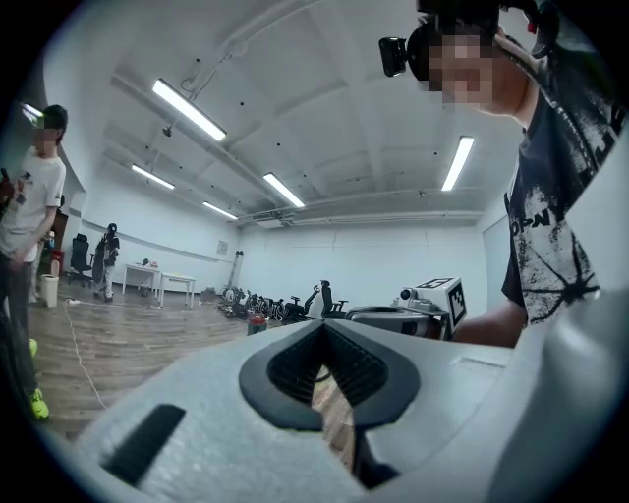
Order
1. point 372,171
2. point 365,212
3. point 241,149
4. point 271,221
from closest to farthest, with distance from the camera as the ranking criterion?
point 241,149 < point 372,171 < point 365,212 < point 271,221

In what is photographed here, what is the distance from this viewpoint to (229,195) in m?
4.27

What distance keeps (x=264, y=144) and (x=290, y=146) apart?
53.9cm

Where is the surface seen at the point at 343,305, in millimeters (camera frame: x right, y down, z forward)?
(605, 1434, 3638)

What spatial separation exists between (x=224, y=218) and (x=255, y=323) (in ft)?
15.98

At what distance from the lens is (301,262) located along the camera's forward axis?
4.49 meters

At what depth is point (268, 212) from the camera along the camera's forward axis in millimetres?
4466

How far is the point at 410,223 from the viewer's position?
139.05 inches

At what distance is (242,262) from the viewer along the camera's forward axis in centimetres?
560.6

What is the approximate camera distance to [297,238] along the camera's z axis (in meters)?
4.82

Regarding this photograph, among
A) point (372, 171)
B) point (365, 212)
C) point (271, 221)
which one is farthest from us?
point (271, 221)

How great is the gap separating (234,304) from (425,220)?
19.502 feet

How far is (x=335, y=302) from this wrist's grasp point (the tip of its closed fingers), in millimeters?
3887

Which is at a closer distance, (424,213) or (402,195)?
(424,213)

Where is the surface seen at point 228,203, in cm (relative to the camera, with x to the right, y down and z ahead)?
(-304.3, -150.8, 441.2)

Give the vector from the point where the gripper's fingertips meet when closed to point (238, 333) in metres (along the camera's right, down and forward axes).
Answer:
(-1.480, 1.482, 2.178)

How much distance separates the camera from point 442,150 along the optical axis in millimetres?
2181

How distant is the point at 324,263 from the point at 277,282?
1.70m

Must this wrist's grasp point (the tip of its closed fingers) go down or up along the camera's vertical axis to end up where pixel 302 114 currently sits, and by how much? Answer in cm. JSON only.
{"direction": "up", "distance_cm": 238.0}

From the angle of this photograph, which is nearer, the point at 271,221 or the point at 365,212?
the point at 365,212

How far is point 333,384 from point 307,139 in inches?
153.11

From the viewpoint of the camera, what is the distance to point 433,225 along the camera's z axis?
3257 millimetres

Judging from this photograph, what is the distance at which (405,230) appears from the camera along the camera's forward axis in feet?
11.60

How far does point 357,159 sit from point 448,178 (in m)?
1.91

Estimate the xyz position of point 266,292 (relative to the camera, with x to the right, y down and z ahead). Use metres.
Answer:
(-1.753, 1.442, 4.681)

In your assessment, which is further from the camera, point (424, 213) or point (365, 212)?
point (365, 212)

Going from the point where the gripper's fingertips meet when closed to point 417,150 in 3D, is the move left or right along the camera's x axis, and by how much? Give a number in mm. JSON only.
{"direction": "right", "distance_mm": 2001}
